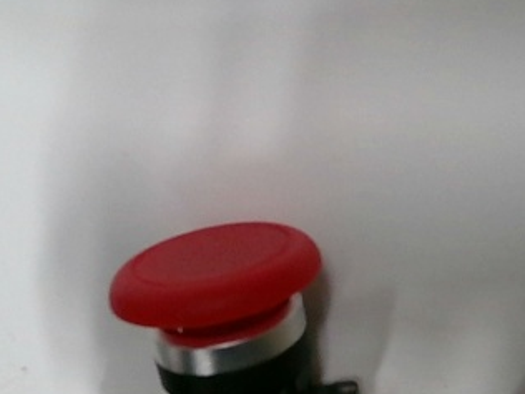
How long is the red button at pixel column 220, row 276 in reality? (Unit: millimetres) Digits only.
39

